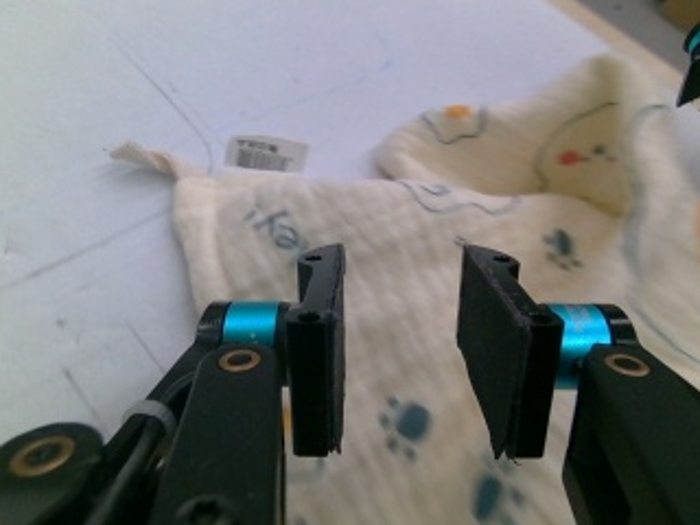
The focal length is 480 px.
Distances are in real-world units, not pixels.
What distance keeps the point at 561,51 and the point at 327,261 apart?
1.054 feet

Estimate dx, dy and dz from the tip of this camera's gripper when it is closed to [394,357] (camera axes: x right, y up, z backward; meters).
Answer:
(0.003, -0.023, -0.037)

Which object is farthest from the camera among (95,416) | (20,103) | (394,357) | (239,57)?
(239,57)

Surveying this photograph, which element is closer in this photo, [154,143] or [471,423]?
[471,423]

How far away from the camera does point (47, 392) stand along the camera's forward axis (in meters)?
0.123

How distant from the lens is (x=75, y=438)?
58 mm

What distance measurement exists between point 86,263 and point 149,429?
101mm

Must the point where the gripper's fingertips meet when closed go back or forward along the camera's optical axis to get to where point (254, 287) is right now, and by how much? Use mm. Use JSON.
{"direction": "forward", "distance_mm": 37}

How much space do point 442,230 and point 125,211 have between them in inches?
4.30

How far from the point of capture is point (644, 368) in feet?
0.223

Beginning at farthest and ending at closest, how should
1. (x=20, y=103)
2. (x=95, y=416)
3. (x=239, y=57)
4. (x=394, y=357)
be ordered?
(x=239, y=57), (x=20, y=103), (x=394, y=357), (x=95, y=416)

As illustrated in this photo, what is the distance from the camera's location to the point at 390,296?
0.160 metres

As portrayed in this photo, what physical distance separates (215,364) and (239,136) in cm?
14.4

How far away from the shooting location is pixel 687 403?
61 mm

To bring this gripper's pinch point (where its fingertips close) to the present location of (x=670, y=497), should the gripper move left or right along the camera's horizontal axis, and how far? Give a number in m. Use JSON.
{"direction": "right", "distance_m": 0.022}

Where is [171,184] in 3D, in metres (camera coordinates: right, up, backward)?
(-0.064, 0.028, -0.172)

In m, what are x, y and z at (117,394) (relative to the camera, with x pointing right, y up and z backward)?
(-0.063, -0.036, -0.128)

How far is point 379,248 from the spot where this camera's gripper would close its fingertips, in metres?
0.051

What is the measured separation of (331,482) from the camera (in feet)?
0.428

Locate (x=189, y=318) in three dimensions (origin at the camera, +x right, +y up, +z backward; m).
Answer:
(-0.049, -0.017, -0.146)

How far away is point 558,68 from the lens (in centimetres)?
31.7

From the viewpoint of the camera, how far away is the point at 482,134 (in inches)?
7.92

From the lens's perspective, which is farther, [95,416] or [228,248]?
[228,248]

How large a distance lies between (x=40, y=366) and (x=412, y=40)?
0.252m

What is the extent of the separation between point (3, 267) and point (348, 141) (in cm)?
13.7

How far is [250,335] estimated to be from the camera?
0.266ft

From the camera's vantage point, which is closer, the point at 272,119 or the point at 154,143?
the point at 154,143
